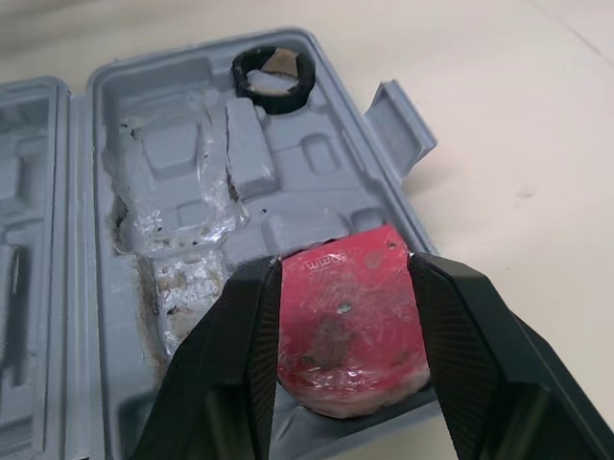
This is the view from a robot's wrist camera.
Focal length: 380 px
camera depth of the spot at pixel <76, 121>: 7 in
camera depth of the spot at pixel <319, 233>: 6 in
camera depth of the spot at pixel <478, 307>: 3 in
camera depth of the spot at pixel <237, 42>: 8 in
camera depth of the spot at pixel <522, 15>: 10 in
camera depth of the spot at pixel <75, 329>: 5 in
